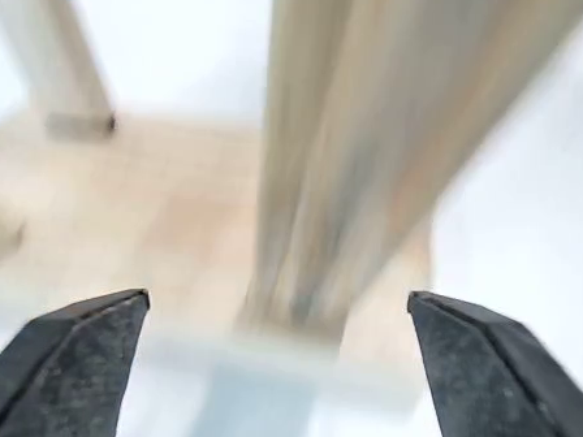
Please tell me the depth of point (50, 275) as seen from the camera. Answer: 6 inches
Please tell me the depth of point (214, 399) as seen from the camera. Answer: 6 inches
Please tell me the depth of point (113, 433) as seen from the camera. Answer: 3 inches
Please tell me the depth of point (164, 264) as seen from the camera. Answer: 7 inches
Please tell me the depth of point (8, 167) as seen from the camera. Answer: 8 inches
